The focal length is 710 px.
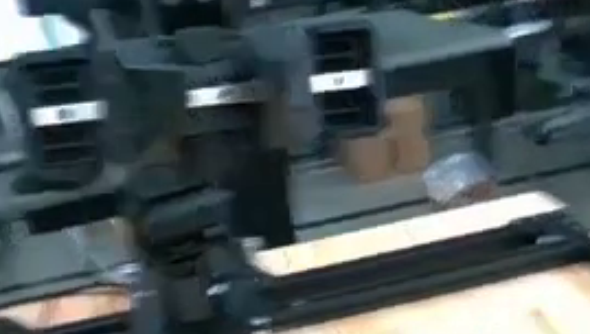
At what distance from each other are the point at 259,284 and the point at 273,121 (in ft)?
1.11

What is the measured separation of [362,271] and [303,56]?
0.38 metres

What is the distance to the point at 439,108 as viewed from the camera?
330.1 centimetres

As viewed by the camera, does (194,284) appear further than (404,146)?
No

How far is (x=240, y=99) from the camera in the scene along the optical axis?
0.34 meters

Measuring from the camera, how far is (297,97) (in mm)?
327

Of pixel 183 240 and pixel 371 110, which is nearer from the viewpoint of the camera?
pixel 371 110

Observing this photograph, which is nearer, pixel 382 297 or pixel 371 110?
pixel 371 110

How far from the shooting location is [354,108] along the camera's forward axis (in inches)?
14.44

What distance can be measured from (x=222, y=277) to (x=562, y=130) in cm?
307.0

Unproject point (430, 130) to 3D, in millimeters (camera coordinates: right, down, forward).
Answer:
(617, -157, 3320)

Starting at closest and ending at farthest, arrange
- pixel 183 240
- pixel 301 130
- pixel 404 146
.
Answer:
pixel 301 130
pixel 183 240
pixel 404 146

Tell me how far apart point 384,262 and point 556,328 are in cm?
17.9

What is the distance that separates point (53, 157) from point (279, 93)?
0.425ft

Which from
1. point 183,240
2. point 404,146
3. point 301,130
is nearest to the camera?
point 301,130

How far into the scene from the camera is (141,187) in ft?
1.90

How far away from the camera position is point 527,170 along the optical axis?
3113 mm

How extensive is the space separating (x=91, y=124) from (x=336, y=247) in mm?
423

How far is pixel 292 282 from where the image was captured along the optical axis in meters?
0.67

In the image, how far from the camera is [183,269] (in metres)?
0.61

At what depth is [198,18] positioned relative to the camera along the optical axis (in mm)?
371

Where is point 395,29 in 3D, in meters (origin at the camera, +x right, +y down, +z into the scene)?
(0.161, -0.218, 1.189)

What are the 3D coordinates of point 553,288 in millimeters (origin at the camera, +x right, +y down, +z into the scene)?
(223, 106, 613)
